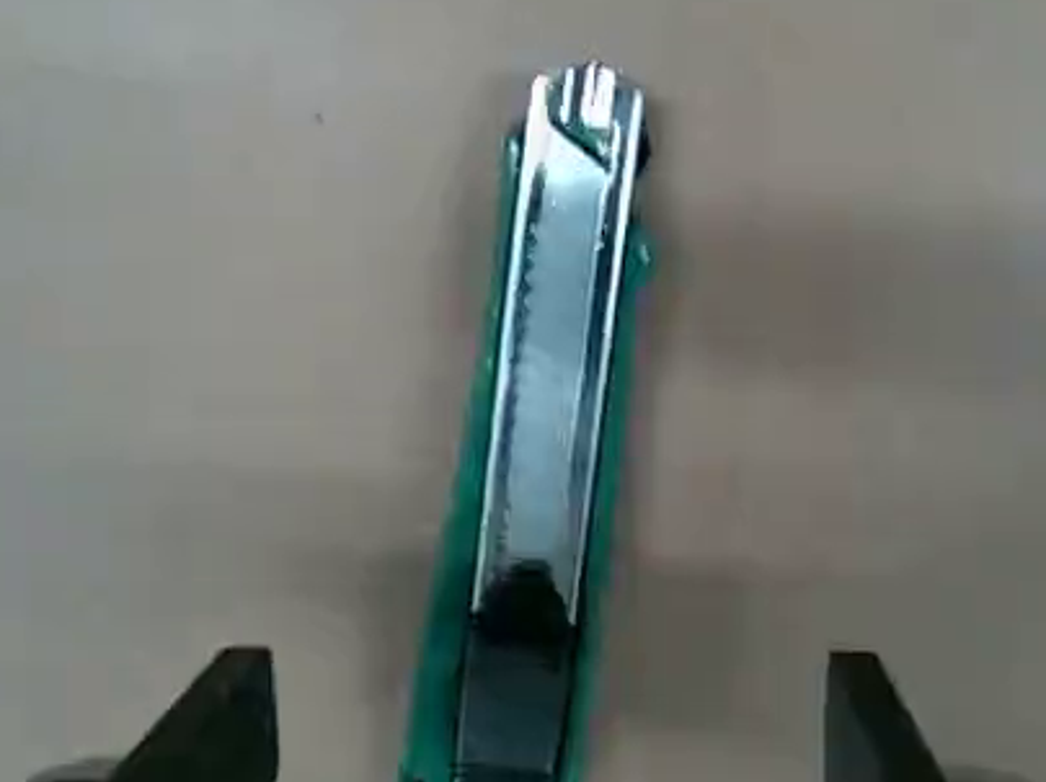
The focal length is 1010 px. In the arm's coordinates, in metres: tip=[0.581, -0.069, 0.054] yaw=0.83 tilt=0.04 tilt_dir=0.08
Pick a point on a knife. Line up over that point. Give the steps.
Knife: pixel (533, 486)
Going straight down, the gripper lands at: (563, 579)
Error right in the image: about -0.006 m
Error up in the image: about 0.019 m
Image right, in the arm's axes = (cos(yaw), sin(yaw)) = (cos(0.83), sin(0.83)) = (0.675, 0.738)
Image up, in the arm's axes = (-sin(yaw), cos(yaw)) = (-0.738, 0.675)
Move = error right * image right + error up * image up = -0.006 * (0.675, 0.738) + 0.019 * (-0.738, 0.675) = (-0.018, 0.008) m
Goal = tip + move = (0.581, -0.069) + (-0.018, 0.008) = (0.563, -0.061) m
Distance to move = sqrt((-0.018)^2 + 0.008^2) = 0.01970 m
Lined up to begin with (within 0.02 m)? 0.01970 < 0.02, so yes
